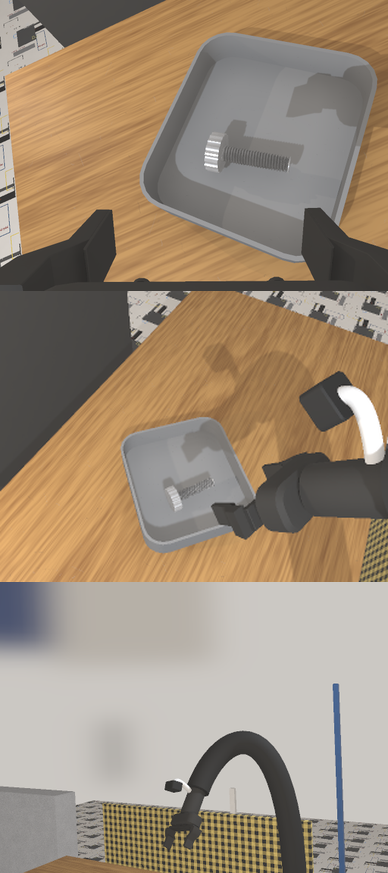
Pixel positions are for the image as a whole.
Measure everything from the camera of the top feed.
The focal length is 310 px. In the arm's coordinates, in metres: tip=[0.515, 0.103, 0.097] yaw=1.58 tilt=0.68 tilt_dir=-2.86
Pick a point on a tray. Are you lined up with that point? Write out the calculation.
Tray: pixel (266, 117)
Spot straight below the gripper: (245, 253)
Error right in the picture ~ 0.029 m
Error up in the picture ~ 0.134 m
Picture right, in the arm's axes = (cos(yaw), sin(yaw)) = (cos(1.58), sin(1.58)) = (-0.009, 1.000)
Picture up, in the arm's axes = (-sin(yaw), cos(yaw)) = (-1.000, -0.009)
Move = error right * picture right + error up * picture up = 0.029 * (-0.009, 1.000) + 0.134 * (-1.000, -0.009) = (-0.134, 0.028) m
Goal = tip + move = (0.515, 0.103) + (-0.134, 0.028) = (0.381, 0.131) m
Length of the move = sqrt((-0.134)**2 + 0.028**2) = 0.137 m
Lined up (within 0.02 m)? 0.137 >= 0.02, so no
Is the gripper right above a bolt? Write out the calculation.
Bolt: pixel (237, 156)
Spot straight below the gripper: (245, 253)
Error right in the picture ~ 0.000 m
Error up in the picture ~ 0.085 m
Picture right, in the arm's axes = (cos(yaw), sin(yaw)) = (cos(1.58), sin(1.58)) = (-0.009, 1.000)
Picture up, in the arm's axes = (-sin(yaw), cos(yaw)) = (-1.000, -0.009)
Move = error right * picture right + error up * picture up = 0.000 * (-0.009, 1.000) + 0.085 * (-1.000, -0.009) = (-0.085, -0.001) m
Goal = tip + move = (0.515, 0.103) + (-0.085, -0.001) = (0.430, 0.102) m
Length of the move = sqrt((-0.085)**2 + (-0.001)**2) = 0.085 m
Lined up (within 0.02 m)? 0.085 >= 0.02, so no
